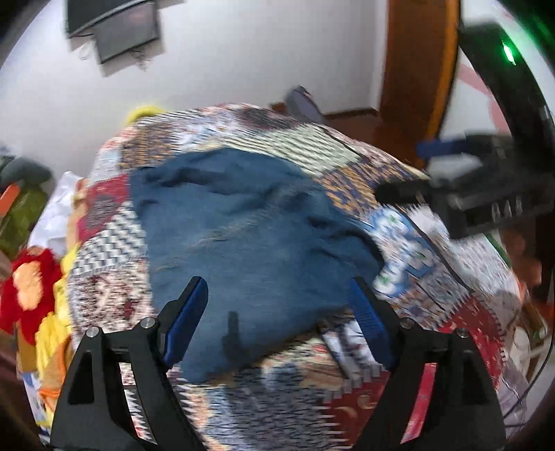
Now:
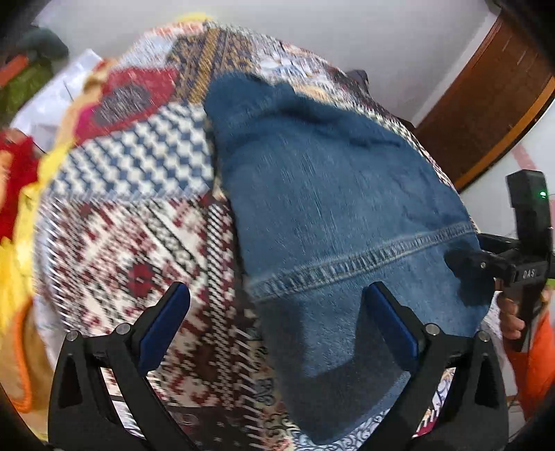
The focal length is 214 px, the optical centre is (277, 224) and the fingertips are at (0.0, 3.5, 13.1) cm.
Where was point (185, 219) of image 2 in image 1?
[143, 268]
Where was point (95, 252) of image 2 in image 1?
[104, 301]
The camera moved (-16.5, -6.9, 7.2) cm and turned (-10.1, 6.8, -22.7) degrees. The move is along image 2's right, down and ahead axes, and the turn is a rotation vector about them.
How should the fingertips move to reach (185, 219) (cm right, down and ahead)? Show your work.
Same point in image 1: (143, 268)
Lens distortion: too large to triangulate
Depth by eye: about 19.4 cm
Right of the camera: about -9.0 cm
Down from the camera: about -0.4 cm
Offset = (right, down, depth) - fingertips = (-9.0, -0.4, 19.4) - (0.0, 3.5, 13.1) = (-9.0, -3.9, 6.3) cm
Between the fingers? no
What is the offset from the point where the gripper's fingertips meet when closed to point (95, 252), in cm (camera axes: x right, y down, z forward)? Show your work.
Same point in image 1: (104, 301)
Lens distortion: too large to triangulate
Depth by eye: about 15.9 cm
Right of the camera: about -18.8 cm
Down from the camera: about 2.9 cm
Offset = (right, down, depth) - fingertips = (-18.8, 2.9, 15.9) - (0.0, 3.5, 13.1) = (-18.8, -0.6, 2.8) cm
Between the fingers? no
